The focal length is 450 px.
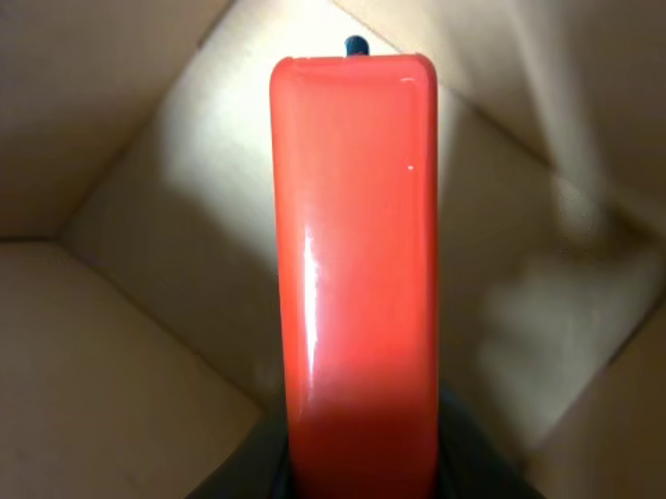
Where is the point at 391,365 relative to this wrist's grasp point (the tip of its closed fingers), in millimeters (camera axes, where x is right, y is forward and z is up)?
(0, -34, 19)

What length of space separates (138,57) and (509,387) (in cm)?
16.5

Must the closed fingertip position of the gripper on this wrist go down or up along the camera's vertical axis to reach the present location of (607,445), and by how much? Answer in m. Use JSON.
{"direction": "down", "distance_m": 0.022}

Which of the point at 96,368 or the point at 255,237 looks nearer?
the point at 96,368

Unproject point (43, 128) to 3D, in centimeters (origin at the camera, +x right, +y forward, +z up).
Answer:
(-8.2, 13.6, 3.5)

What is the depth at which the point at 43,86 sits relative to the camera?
0.414 ft

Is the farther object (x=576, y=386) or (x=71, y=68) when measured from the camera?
(x=576, y=386)

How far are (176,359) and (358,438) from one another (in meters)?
0.115

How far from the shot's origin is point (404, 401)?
61 mm

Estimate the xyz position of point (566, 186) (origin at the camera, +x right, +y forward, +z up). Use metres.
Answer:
(0.082, 0.150, 0.022)

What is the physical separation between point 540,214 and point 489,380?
0.061 metres

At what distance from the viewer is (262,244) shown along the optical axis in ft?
0.542

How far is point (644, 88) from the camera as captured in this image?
0.278 ft

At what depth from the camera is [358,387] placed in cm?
6.1

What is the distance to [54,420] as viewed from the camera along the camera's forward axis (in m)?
0.113

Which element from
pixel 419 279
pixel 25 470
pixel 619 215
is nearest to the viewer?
pixel 419 279

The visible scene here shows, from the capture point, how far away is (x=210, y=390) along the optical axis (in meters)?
0.158

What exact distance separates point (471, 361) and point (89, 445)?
11.6 cm

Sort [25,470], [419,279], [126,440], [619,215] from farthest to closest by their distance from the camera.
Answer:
[619,215] → [126,440] → [25,470] → [419,279]

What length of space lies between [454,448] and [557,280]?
0.110 meters

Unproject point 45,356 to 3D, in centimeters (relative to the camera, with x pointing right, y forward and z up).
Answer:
(-7.6, 12.7, -2.9)

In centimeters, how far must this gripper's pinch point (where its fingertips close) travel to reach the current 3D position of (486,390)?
7.8

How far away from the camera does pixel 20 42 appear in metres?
0.113

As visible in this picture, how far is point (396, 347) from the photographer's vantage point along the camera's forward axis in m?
0.060

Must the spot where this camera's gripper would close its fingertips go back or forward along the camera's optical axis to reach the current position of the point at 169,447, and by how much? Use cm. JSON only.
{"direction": "forward", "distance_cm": 3.3}

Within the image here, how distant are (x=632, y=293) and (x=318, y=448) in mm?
137

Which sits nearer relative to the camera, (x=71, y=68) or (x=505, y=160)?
(x=71, y=68)
